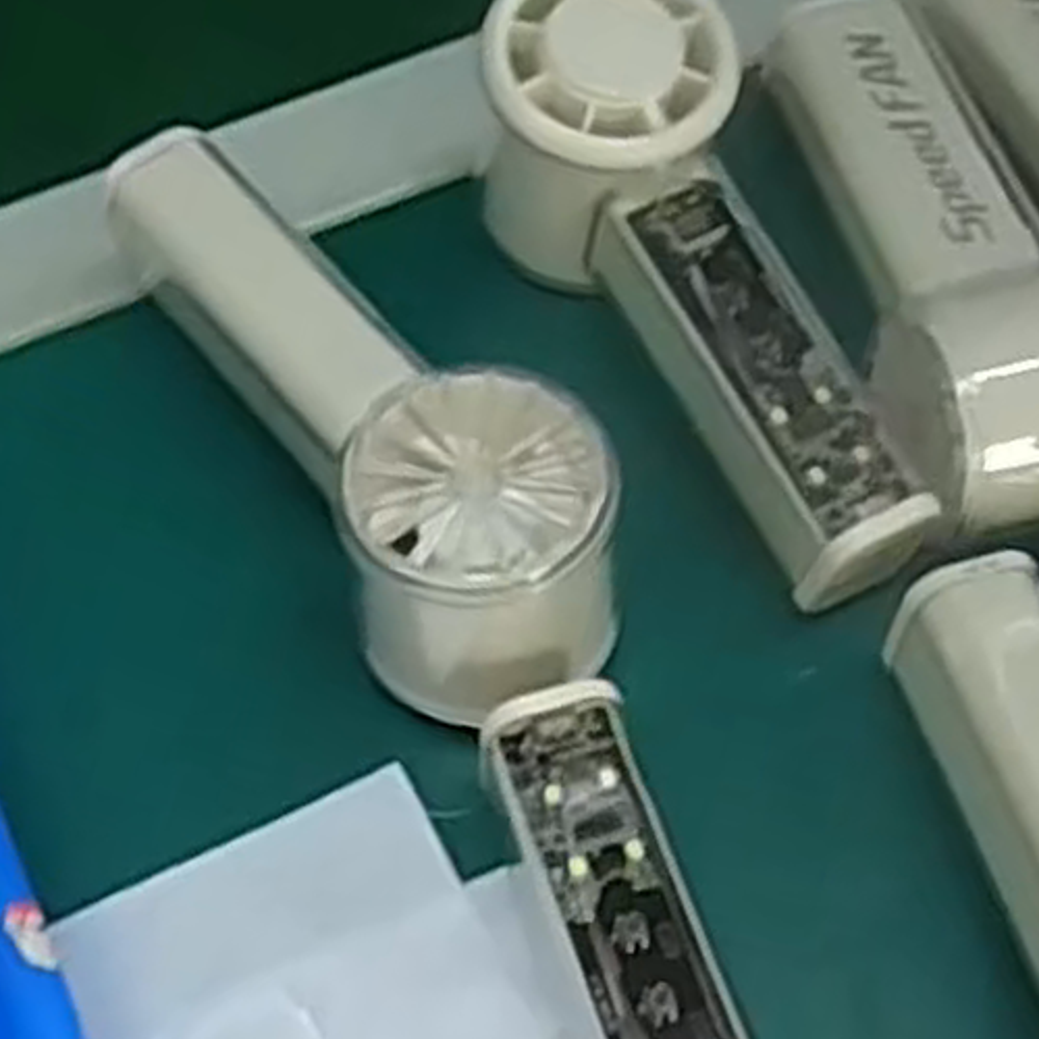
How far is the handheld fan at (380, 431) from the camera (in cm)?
35.4
